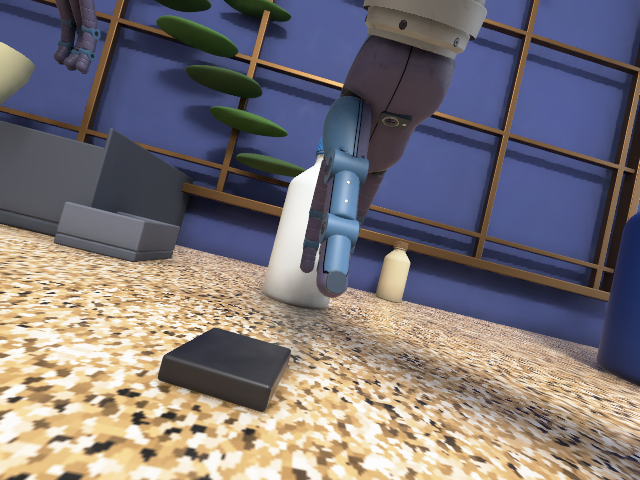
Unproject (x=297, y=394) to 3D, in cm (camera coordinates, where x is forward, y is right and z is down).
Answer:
(14.0, -1.1, 7.7)

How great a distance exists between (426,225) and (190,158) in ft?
2.028

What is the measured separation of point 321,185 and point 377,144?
2.43 inches

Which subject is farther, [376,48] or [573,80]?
[573,80]

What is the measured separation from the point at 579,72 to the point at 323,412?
1133 millimetres

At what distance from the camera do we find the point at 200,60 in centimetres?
71.8

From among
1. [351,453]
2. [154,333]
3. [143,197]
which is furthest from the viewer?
[143,197]

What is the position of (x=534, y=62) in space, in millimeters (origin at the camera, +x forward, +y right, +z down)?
(786, 599, -496)

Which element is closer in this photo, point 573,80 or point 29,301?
point 29,301

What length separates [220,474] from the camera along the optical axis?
0.084 metres

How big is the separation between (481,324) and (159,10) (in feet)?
3.604

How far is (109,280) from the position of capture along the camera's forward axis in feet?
0.833

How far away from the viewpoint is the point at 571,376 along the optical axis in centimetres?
33.8

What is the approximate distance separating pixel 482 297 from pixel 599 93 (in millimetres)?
673

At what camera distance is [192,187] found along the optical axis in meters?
0.661

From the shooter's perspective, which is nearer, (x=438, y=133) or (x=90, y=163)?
(x=90, y=163)

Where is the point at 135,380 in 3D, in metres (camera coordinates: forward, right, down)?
(0.119, -0.078, 0.059)

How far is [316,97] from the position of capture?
73.8 centimetres

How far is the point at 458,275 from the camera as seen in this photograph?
2.481ft

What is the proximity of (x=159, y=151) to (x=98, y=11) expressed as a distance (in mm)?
402

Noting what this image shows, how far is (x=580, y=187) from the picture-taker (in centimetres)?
78.8

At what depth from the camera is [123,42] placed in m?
0.705

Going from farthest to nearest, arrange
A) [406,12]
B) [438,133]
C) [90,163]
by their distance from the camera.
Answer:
[438,133], [90,163], [406,12]
